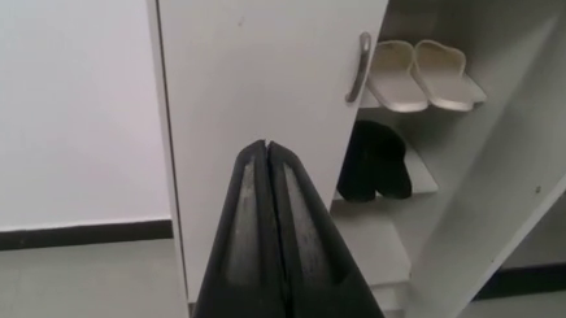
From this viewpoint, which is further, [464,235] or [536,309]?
[536,309]

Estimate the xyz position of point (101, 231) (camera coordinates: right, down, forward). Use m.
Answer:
(-0.493, 0.197, 1.104)

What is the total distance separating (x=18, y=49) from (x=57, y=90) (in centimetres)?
10.1

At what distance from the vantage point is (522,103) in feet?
2.301

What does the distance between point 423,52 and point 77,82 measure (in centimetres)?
65.0

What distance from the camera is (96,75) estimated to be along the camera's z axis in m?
0.804

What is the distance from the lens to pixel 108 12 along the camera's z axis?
73.0 centimetres

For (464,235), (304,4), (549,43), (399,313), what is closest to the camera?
(304,4)

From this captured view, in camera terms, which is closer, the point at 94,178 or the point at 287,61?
the point at 287,61

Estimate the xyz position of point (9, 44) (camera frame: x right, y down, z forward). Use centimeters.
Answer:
(-49.6, -20.9, 72.7)

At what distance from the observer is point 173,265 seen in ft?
3.677

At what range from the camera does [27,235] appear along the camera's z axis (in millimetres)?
1052

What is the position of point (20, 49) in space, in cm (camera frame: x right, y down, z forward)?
(-48.3, -20.2, 73.8)

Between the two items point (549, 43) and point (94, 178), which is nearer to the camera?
point (549, 43)

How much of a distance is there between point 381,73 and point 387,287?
621 millimetres

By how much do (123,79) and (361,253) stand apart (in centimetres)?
67.9

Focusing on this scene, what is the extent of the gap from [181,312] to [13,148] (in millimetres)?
554

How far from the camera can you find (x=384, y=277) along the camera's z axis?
102.7 cm

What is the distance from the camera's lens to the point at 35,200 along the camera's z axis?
991mm

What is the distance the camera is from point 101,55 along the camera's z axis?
77.8 centimetres

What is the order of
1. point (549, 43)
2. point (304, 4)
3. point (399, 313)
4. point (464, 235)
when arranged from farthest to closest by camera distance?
point (399, 313) > point (464, 235) > point (549, 43) > point (304, 4)

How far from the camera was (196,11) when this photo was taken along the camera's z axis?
17.92 inches

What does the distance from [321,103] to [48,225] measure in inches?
33.46
